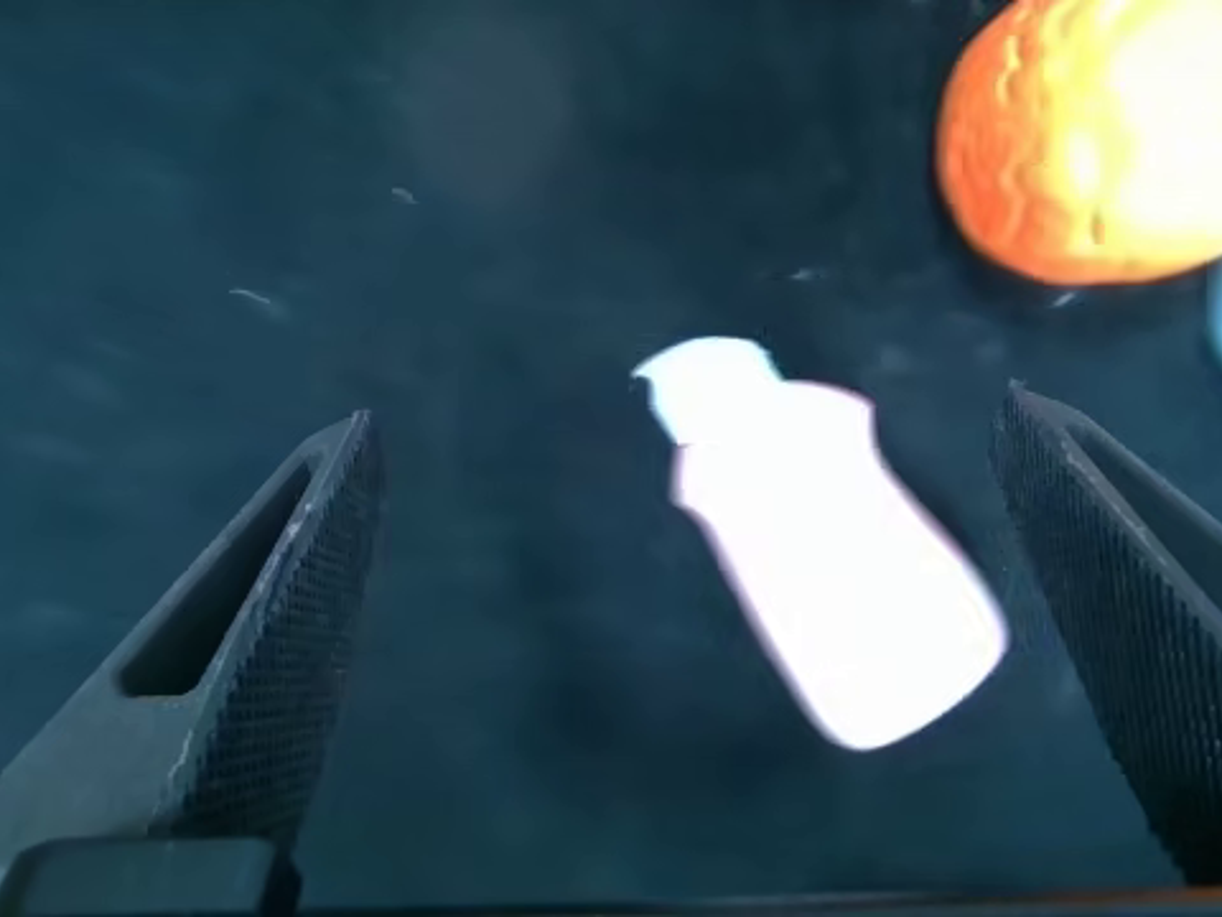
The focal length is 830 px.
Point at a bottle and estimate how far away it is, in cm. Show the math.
Position in the image: (877, 622)
Edges: (698, 340), (937, 716)
Span in the image = sqrt((937 - 698)^2 + (716 - 340)^2) = 446 px
True span: about 11.4 cm
Depth = focal length * true span / span in the image = 830 * 11.4 / 446 = 21.2 cm
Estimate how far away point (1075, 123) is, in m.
0.161
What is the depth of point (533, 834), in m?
0.231
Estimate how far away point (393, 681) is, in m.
0.219
